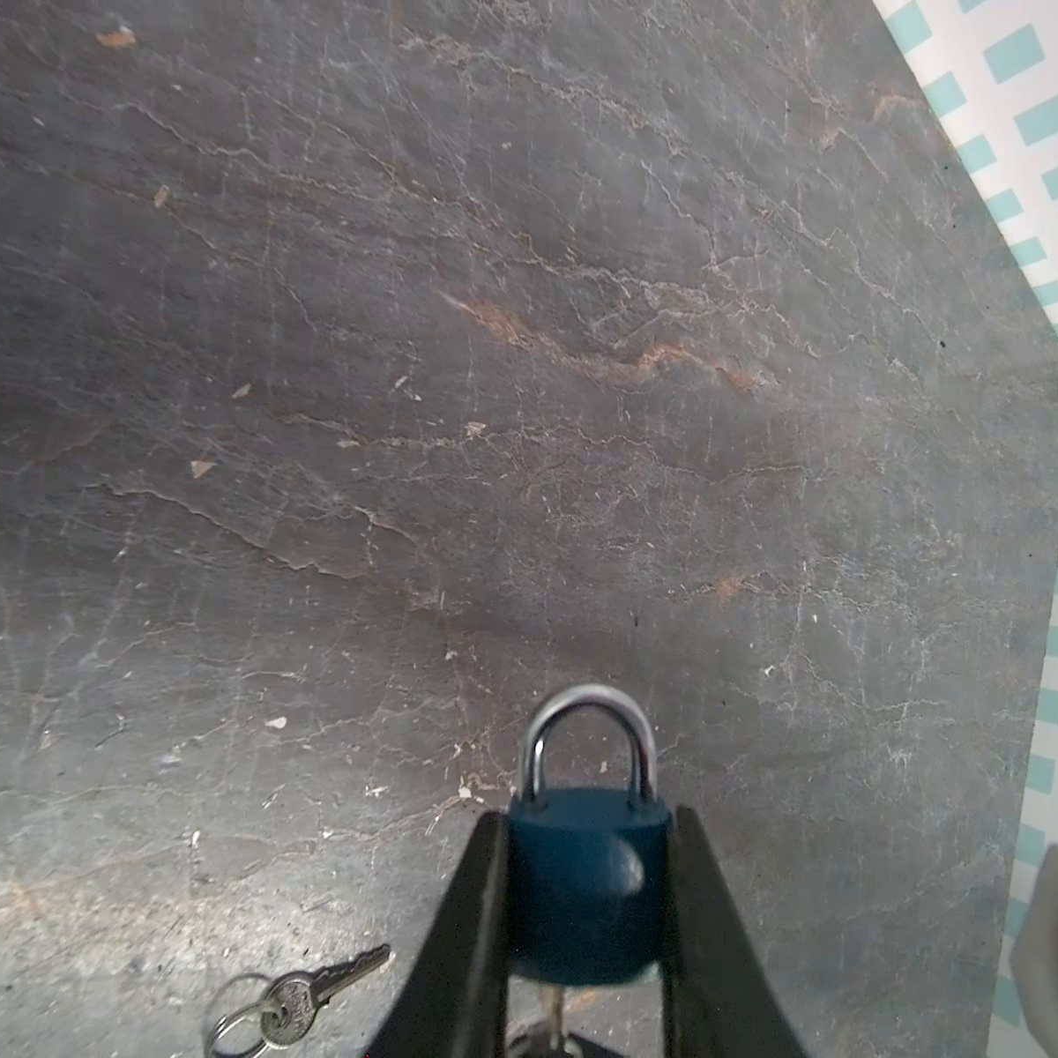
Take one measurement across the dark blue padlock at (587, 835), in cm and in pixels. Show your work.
Real size ≈ 2.2 cm
Endpoints: (509, 834), (665, 836)
Apparent size = √((665 - 509)² + (836 - 834)²) = 156 px
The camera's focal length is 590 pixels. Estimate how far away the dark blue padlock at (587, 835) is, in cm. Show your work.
Depth = focal length · real size / apparent size = 590 · 2.2 / 156 = 8.3 cm
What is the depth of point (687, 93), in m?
0.287
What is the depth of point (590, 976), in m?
0.081
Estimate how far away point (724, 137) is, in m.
0.302
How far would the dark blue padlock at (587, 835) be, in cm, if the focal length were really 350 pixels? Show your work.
Depth = focal length · real size / apparent size = 350 · 2.2 / 156 = 4.9 cm
